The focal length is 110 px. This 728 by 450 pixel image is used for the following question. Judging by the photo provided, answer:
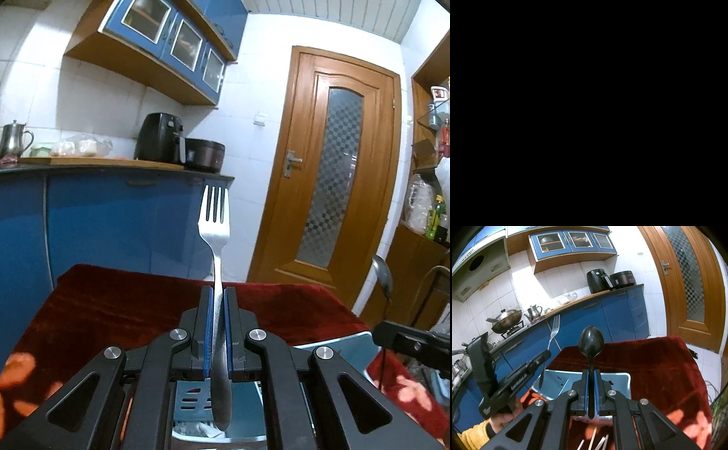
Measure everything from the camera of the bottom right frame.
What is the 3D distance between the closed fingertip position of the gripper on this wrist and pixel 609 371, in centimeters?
19.9

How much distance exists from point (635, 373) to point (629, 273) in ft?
4.153

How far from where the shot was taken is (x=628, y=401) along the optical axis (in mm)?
69

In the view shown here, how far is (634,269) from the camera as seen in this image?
1.047 meters

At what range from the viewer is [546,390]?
0.224 meters

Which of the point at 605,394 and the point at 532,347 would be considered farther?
the point at 532,347

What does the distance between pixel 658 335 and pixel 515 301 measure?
74.07 inches

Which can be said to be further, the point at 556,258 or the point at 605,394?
the point at 556,258

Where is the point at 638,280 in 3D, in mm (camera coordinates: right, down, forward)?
(641, -870, 1096)

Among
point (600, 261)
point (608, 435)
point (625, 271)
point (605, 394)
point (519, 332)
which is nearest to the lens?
point (605, 394)

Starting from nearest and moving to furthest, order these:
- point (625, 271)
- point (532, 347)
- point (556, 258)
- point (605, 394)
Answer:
1. point (605, 394)
2. point (532, 347)
3. point (556, 258)
4. point (625, 271)

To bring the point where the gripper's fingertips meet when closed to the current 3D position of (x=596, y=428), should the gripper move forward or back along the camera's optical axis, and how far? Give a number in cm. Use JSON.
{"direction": "forward", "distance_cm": 4.2}

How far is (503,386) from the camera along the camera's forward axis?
96 millimetres

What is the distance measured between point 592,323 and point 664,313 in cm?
99.7

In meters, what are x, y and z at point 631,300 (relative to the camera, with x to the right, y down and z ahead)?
(0.457, -0.511, 1.048)

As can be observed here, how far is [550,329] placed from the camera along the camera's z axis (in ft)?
2.197

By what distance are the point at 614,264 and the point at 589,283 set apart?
2.052ft

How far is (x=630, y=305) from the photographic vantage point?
41.55 inches

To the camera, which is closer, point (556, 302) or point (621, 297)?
point (556, 302)

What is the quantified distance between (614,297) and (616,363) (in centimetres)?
78.0

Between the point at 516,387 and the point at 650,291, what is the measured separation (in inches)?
59.00

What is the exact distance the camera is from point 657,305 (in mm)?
1101

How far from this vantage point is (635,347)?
14.42 inches

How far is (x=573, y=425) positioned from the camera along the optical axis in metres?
0.190

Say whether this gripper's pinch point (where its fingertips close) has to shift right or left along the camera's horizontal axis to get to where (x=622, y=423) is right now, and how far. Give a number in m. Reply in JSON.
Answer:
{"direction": "right", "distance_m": 0.018}

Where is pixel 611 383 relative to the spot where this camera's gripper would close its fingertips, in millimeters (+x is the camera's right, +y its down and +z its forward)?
(36, 29, 42)

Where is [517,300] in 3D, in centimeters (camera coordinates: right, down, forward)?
(-78.1, -48.4, 85.1)
